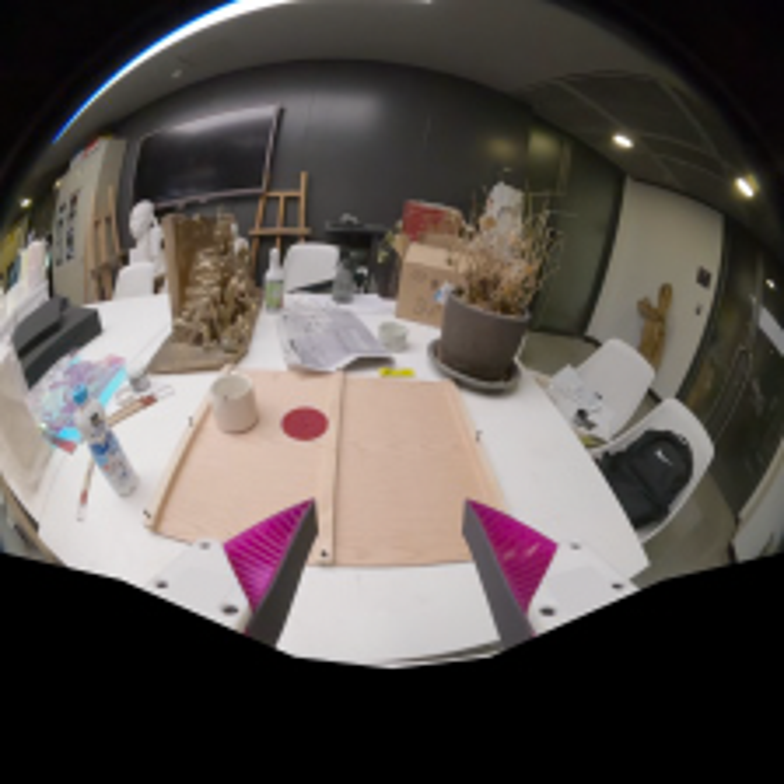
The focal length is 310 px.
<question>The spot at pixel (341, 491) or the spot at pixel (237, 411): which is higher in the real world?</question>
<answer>The spot at pixel (237, 411).</answer>
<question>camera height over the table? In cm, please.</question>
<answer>Roughly 39.9 centimeters.</answer>
